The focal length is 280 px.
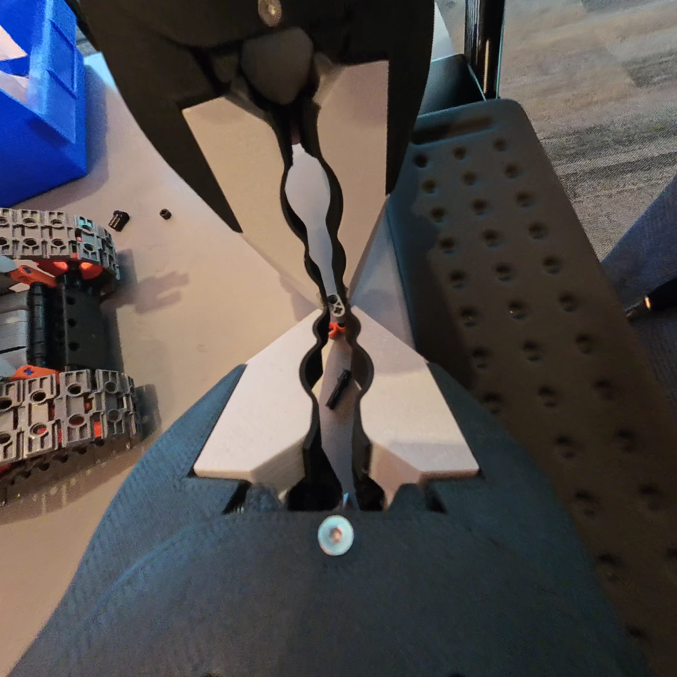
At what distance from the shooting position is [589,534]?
0.111m

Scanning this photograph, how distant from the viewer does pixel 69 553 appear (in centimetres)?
16.0

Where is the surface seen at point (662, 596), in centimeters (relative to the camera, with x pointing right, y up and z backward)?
(11.7, -9.3, -10.3)

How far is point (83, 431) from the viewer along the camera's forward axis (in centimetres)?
13.8

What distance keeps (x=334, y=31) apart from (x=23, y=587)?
0.295m

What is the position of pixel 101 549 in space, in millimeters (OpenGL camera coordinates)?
(-42, -38, -51)

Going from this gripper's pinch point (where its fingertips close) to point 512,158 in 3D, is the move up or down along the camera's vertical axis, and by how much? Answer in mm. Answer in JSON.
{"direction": "up", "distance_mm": 93}

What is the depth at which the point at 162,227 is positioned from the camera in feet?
0.739

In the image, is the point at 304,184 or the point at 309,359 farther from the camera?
the point at 304,184

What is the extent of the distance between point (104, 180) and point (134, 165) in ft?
0.096

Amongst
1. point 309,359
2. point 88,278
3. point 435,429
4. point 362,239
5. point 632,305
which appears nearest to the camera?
point 435,429

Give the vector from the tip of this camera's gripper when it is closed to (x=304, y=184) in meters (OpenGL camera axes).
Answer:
(-0.026, 0.102, -0.065)

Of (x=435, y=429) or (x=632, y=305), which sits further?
(x=632, y=305)

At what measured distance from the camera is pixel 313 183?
21.5cm

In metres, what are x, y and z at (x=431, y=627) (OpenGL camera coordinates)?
(0.013, -0.040, -0.040)

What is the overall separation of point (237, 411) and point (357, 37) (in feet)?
0.361

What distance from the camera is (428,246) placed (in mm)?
162

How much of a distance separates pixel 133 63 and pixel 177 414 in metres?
0.163

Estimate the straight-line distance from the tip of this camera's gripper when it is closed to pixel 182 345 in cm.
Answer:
11.3

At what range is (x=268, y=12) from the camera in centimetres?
7.1

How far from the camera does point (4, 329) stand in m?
0.156

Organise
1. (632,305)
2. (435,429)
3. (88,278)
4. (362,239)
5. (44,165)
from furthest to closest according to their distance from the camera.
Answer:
(44,165)
(88,278)
(632,305)
(362,239)
(435,429)

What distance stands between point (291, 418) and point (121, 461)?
0.162 metres

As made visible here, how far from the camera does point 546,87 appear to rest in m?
1.180

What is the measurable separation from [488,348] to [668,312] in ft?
0.305

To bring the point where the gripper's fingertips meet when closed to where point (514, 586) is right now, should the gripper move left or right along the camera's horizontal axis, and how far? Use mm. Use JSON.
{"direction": "right", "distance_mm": 27}

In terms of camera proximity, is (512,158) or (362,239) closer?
(362,239)
